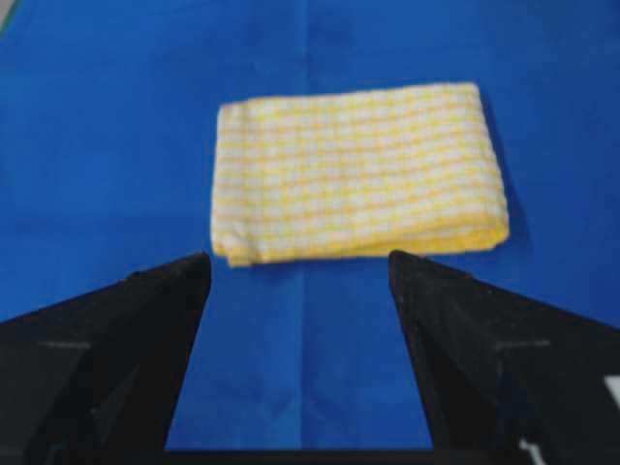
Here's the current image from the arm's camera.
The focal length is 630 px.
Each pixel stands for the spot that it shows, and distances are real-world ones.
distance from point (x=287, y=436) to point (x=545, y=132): 0.258 m.
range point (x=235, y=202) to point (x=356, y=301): 0.105 m.
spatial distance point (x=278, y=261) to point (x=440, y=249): 0.099 m.
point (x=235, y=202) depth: 0.410 m.
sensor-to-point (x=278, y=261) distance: 0.393 m.
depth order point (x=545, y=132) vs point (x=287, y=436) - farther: Point (x=545, y=132).
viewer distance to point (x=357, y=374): 0.342 m.
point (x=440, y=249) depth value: 0.380 m.
